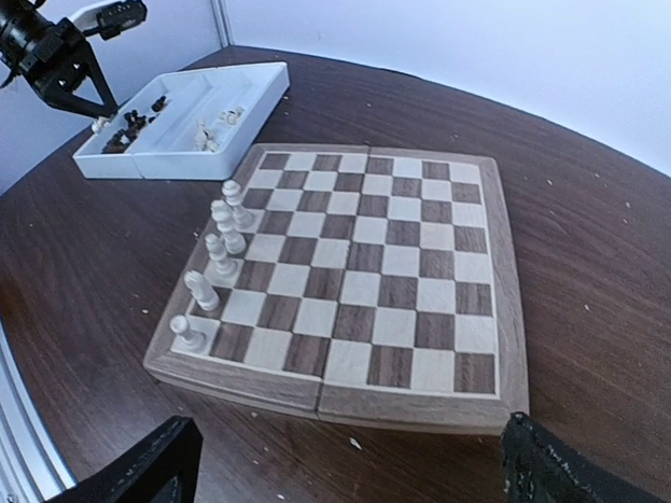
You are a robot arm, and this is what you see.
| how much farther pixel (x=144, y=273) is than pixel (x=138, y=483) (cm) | 28.0 |
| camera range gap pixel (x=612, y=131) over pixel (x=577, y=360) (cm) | 18.8 |
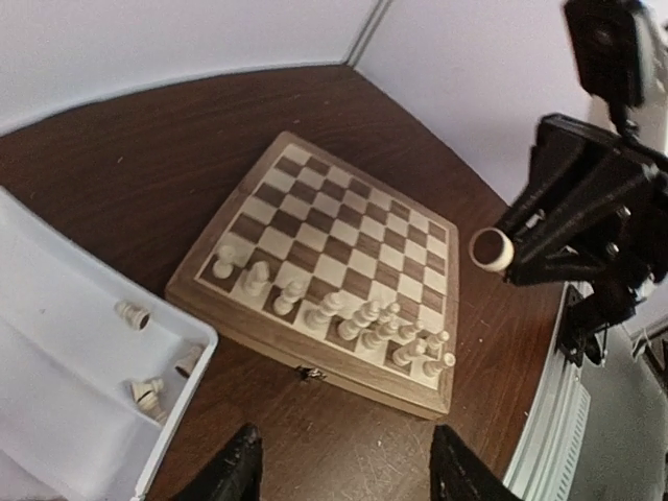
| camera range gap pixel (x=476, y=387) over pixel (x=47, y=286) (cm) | 14.9 |
